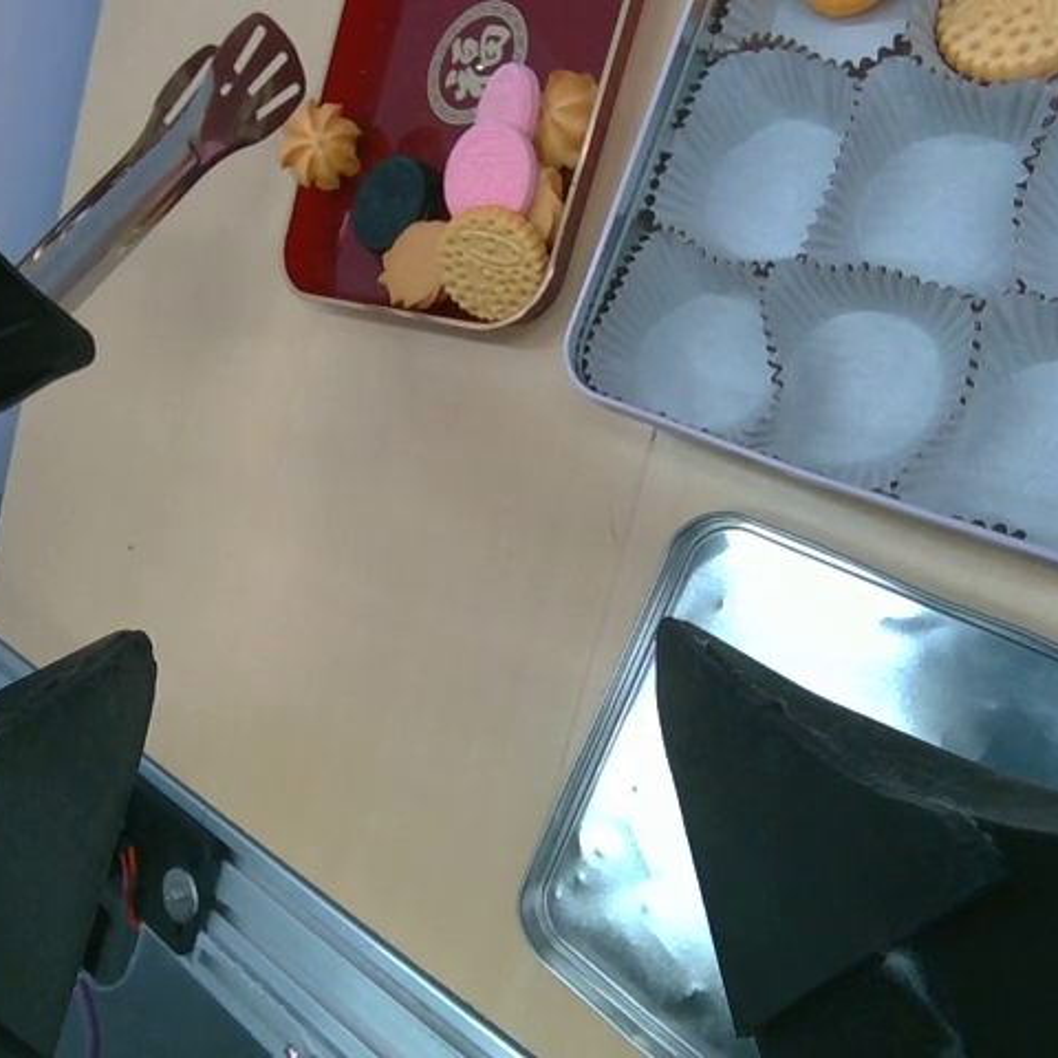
Q1. Would rotating the camera to the right push the orange flower cookie seen at (318,153) further from the centre of view?
A1. yes

Q2. If this picture were rotated 180 degrees, would the orange flower cookie seen at (318,153) end up to the left or right of the pink cookie seen at (494,166)?
A2. right

